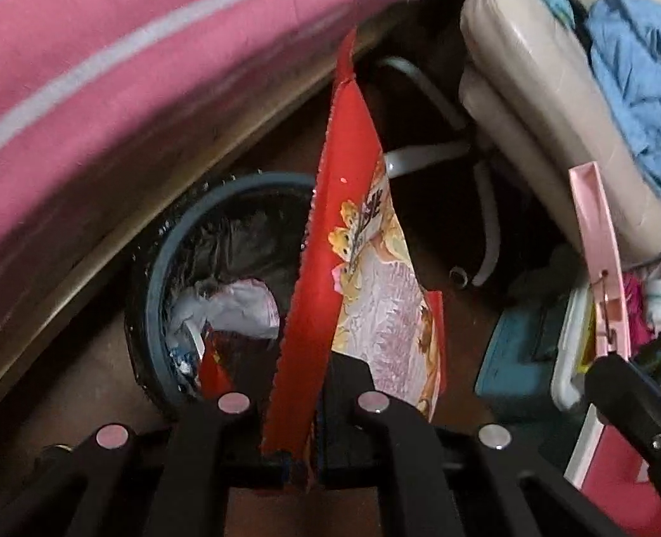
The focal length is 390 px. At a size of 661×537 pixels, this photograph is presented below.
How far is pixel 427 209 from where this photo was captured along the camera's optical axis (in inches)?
34.62

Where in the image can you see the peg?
(600, 248)

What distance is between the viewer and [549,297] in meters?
0.81

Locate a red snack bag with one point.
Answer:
(356, 260)

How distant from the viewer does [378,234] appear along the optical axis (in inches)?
6.16

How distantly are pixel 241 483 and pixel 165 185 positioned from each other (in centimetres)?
31.6

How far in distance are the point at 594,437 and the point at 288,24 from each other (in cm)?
70.1

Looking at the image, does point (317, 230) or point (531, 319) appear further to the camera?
point (531, 319)

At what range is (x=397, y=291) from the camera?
0.16 meters

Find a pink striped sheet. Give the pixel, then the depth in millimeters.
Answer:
(20, 26), 102 millimeters

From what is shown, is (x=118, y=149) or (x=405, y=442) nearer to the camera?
(x=405, y=442)

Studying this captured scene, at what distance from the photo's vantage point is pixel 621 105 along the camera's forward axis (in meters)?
0.49

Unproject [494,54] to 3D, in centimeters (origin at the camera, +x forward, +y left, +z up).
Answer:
(38.7, -20.3, 24.9)

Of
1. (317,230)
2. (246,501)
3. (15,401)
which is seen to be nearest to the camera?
(317,230)

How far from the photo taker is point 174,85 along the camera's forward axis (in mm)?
190

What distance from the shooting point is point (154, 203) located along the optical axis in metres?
0.32

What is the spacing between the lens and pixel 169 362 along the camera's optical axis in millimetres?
264

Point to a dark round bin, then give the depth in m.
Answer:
[153,260], 0.276 m

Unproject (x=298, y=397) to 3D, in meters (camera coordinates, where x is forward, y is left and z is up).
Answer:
(0.073, 0.006, -0.025)

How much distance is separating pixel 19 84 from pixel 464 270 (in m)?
0.86

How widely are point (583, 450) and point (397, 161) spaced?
0.62 metres
